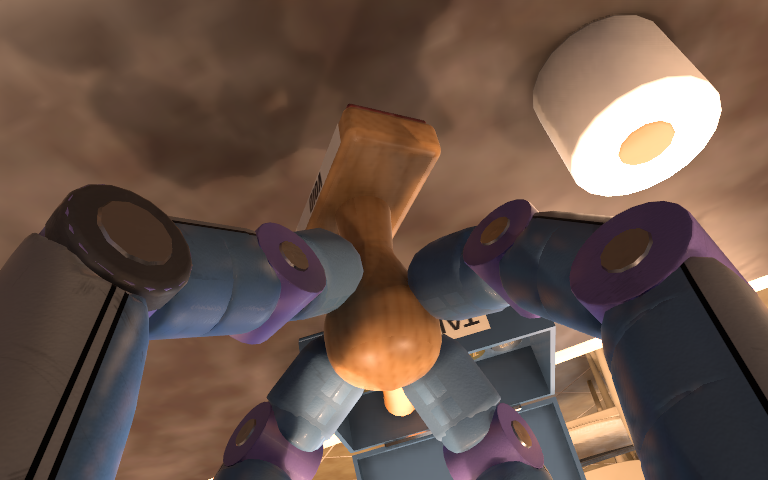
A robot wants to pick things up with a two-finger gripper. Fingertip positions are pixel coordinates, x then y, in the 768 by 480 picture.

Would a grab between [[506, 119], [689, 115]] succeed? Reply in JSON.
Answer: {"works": true}

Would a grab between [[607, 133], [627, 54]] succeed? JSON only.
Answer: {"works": false, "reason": "too_narrow"}

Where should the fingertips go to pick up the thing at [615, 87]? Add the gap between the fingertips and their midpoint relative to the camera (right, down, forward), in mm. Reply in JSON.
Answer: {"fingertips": [[530, 155], [704, 30]], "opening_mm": 82, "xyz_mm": [95, -60, 249]}

